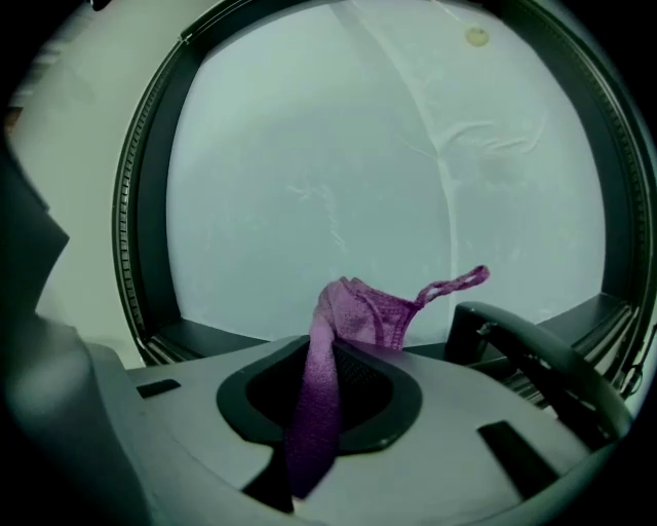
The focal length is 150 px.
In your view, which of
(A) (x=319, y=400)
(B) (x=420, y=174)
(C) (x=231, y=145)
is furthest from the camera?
(C) (x=231, y=145)

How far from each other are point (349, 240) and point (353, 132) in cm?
9.8

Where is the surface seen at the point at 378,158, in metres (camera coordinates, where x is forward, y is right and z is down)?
(0.111, 0.041, -0.084)

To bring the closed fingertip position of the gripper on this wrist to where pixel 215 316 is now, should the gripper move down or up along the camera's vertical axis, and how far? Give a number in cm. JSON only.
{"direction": "down", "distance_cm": 2.7}

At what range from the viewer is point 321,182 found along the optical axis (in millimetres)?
126

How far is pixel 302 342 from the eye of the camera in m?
0.095

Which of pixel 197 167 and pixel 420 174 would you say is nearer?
pixel 420 174

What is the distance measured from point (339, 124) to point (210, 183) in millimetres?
169

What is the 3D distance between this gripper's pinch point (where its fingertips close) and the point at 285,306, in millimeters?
58

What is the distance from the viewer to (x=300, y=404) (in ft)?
0.260

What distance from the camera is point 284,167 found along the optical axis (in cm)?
13.2

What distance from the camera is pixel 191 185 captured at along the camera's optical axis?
0.560ft

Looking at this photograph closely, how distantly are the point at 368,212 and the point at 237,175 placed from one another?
0.488 ft

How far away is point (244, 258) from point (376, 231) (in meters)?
0.136

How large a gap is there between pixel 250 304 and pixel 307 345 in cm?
10.0

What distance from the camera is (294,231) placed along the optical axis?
0.138 m

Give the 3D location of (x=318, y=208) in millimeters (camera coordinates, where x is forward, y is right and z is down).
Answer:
(129, -9, -46)

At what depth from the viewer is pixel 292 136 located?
126 millimetres

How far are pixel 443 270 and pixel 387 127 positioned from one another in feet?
0.427

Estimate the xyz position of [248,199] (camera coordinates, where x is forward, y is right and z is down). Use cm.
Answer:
(14.7, -8.4, -6.5)

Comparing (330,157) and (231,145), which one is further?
(231,145)

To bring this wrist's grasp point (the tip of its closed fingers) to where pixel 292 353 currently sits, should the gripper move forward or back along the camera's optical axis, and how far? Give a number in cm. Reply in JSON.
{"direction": "back", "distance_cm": 2.6}

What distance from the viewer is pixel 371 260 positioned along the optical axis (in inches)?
4.88

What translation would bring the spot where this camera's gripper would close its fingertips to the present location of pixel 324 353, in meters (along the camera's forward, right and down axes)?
(-0.012, 0.004, 0.009)

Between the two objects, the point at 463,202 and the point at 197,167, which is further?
the point at 197,167

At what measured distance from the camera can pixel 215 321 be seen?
0.613ft

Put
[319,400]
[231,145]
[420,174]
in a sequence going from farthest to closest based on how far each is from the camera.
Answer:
[231,145] → [420,174] → [319,400]
